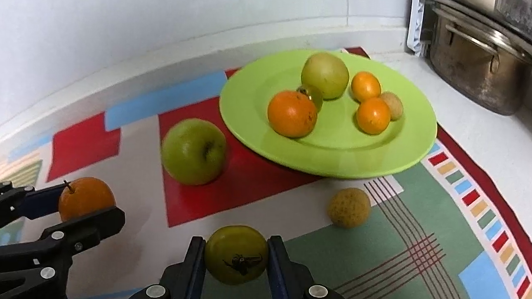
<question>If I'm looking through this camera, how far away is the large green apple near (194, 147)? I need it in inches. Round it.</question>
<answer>7</answer>
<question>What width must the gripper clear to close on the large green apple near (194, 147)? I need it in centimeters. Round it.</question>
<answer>5</answer>
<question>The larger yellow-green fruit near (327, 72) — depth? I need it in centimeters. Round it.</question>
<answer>22</answer>
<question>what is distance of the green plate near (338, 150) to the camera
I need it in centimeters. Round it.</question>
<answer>19</answer>
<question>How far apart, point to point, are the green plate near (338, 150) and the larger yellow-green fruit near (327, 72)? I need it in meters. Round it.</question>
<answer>0.08</answer>
